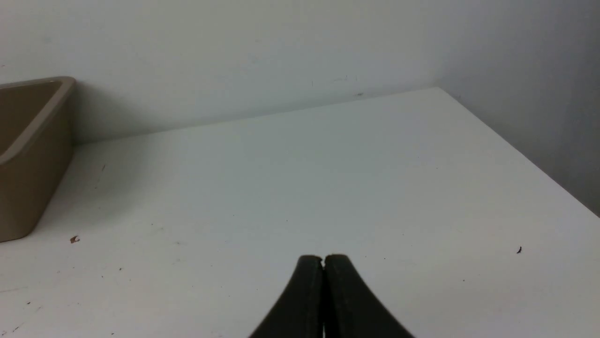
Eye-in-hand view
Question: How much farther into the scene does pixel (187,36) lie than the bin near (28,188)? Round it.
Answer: Depth difference is 13 cm.

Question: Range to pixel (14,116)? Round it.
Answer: Its depth is about 51 cm.

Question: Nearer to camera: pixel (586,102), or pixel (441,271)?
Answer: Pixel (441,271), I think.

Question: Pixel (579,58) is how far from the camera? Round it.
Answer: Looks like 62 cm.

